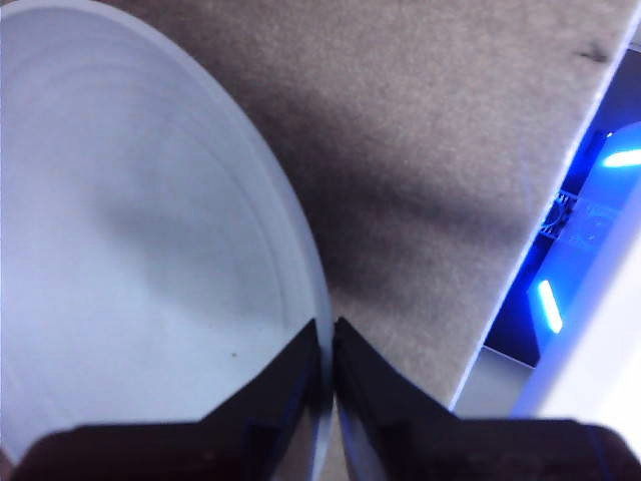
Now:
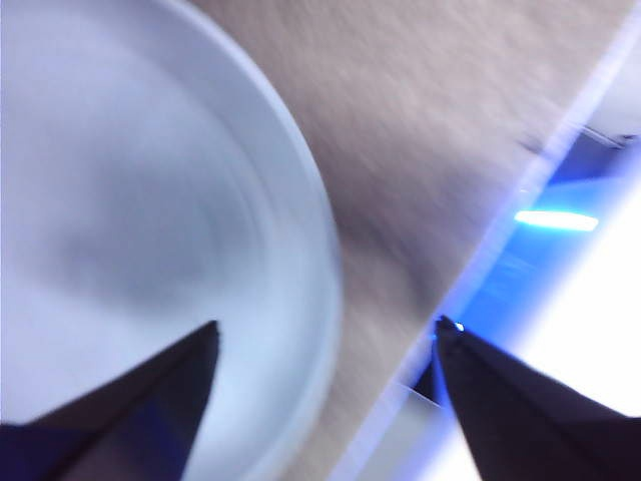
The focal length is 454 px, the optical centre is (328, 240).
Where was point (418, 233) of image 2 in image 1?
[482, 167]
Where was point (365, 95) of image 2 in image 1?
[410, 35]
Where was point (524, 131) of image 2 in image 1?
[584, 41]
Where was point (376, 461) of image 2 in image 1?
on the gripper
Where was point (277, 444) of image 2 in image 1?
on the gripper
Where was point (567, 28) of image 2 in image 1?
out of view
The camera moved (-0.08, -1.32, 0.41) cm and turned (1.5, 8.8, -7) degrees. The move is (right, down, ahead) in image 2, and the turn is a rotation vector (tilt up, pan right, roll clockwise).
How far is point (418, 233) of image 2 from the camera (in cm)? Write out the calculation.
In image 1: (482, 167)
Lens distortion: small
Corrected for the turn = (482, 167) rotated by (-1.5, -8.8, 7) degrees = (414, 196)
Shift in y = 196 - 233 = -37 px
Pixels from centre = 196 - 240 = -44 px
Depth = (focal length * move down - pixels from centre * move ahead) / shift = (454 * (-1.32) - (-44) * 0.41) / (-37) = (-599.28 - (-18.04)) / (-37) = -581.24 / (-37) = 15.7 cm
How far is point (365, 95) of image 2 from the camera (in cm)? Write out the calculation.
In image 1: (410, 35)
Lens distortion: small
Corrected for the turn = (410, 35) rotated by (-1.5, -8.8, 7) degrees = (362, 60)
Shift in y = 60 - 95 = -35 px
Pixels from centre = 60 - 240 = -180 px
Depth = (focal length * move down - pixels from centre * move ahead) / shift = (454 * (-1.32) - (-180) * 0.41) / (-35) = (-599.28 - (-73.8)) / (-35) = -525.48 / (-35) = 15.0 cm
